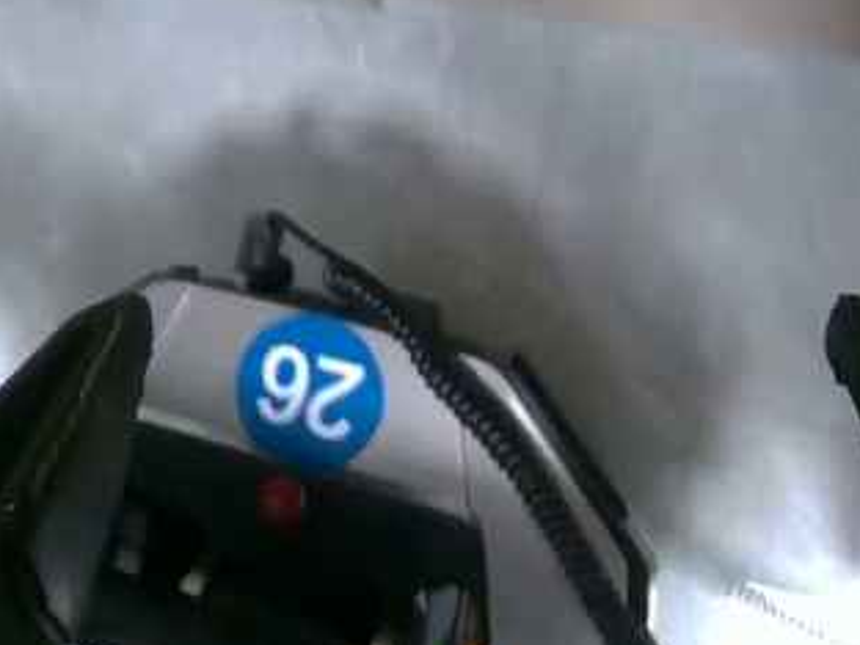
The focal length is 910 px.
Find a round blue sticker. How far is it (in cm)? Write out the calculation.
Position in the image: (307, 370)
Endpoints: (311, 315), (311, 467)
Size in the image = 467 - 315 = 152 px
Actual size ≈ 9.5 cm
Distance from the camera = focal length * actual size / size in the image = 910 * 9.5 / 152 = 56.9 cm
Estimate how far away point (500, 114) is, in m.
0.762
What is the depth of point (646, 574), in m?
0.537
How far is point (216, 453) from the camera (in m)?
0.585
